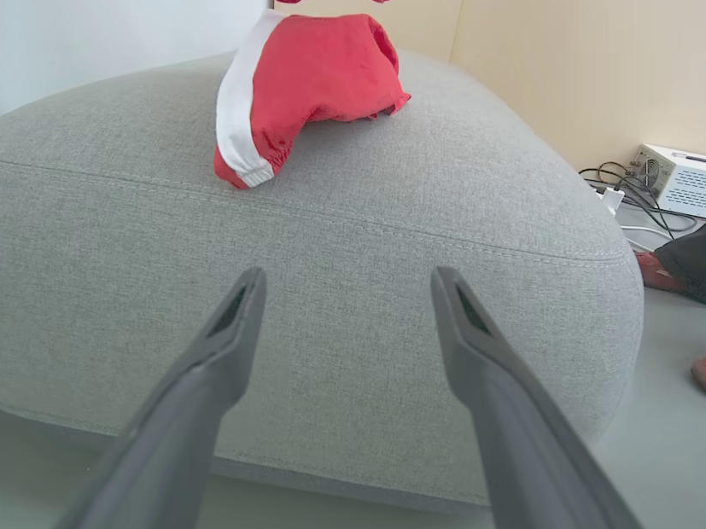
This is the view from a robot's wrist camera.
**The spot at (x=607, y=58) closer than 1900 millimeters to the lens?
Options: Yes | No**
Yes

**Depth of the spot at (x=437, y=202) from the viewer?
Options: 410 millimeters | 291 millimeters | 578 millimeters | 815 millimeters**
291 millimeters

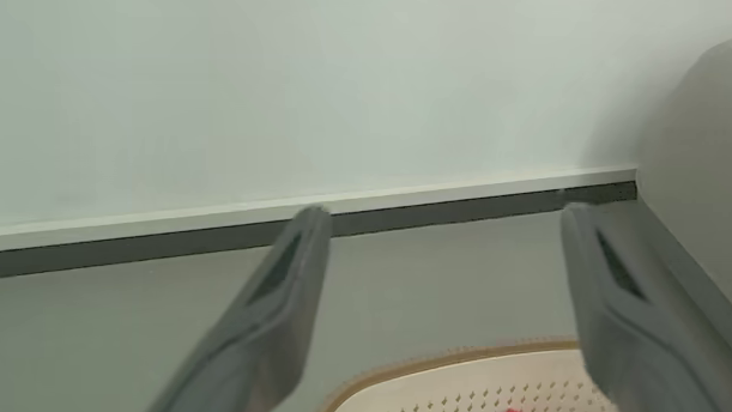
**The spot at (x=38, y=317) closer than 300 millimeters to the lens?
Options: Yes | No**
No

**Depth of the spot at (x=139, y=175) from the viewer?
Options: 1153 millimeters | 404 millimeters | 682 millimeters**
682 millimeters

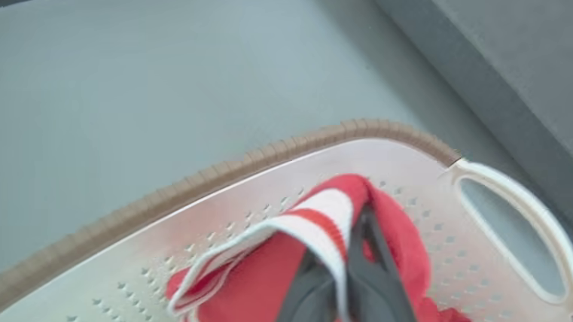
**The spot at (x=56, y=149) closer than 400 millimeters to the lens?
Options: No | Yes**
Yes

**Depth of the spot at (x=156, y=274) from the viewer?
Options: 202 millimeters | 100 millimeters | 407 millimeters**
202 millimeters

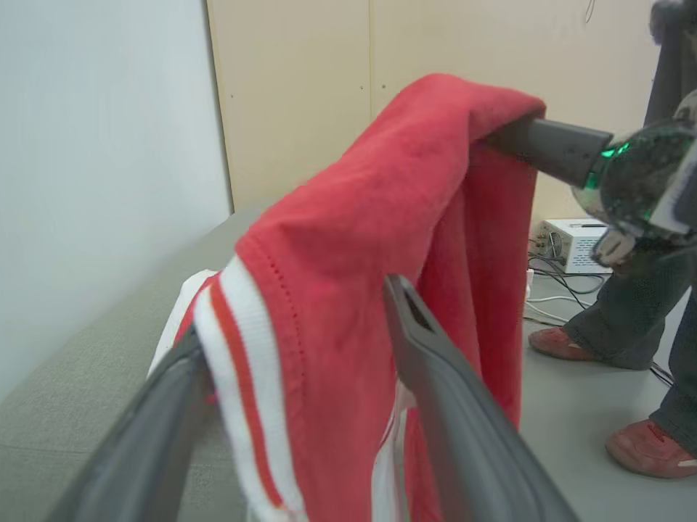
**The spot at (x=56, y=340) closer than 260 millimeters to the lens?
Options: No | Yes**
No

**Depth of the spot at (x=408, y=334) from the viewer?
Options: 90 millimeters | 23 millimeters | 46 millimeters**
90 millimeters

